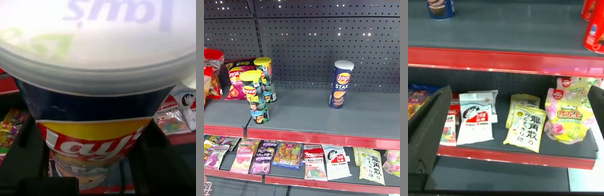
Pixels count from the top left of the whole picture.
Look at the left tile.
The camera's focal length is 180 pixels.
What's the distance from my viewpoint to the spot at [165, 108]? ~794 mm.
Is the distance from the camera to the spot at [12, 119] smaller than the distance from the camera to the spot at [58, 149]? No.
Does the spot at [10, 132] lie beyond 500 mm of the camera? Yes.
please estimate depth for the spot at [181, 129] ~759 mm.
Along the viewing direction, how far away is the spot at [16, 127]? ~775 mm.
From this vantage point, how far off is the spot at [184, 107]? ~804 mm.
